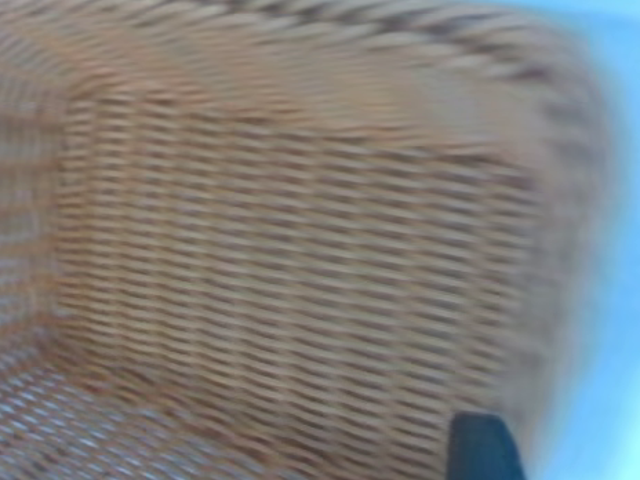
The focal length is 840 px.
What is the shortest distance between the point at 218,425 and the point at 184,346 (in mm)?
35

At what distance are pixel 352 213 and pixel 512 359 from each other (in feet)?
0.24

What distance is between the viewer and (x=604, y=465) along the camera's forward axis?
0.862 ft

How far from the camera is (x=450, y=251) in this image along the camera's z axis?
274 millimetres

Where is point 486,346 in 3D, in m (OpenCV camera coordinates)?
(0.054, 0.035, 0.273)

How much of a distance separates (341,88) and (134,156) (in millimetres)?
113

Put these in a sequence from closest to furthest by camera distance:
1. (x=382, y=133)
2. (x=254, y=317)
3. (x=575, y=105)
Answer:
(x=575, y=105)
(x=382, y=133)
(x=254, y=317)

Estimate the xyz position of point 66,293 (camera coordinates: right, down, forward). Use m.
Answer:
(-0.111, 0.023, 0.367)

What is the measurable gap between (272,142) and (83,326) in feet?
0.42

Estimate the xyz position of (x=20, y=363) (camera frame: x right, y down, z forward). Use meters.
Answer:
(-0.129, 0.053, 0.362)

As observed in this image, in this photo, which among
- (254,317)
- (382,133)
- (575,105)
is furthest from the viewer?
(254,317)

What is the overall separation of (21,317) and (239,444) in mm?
114

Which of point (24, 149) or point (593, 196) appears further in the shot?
point (24, 149)

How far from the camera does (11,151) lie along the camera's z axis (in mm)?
340

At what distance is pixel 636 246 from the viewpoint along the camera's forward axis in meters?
0.25

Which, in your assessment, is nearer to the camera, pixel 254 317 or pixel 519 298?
pixel 519 298

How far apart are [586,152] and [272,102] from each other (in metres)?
0.11

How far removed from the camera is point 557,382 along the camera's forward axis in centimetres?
26.6

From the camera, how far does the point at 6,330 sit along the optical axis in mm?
360

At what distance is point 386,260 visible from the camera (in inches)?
11.32

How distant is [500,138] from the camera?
25.5 centimetres

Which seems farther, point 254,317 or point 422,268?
point 254,317

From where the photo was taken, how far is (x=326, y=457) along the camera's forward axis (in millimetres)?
312
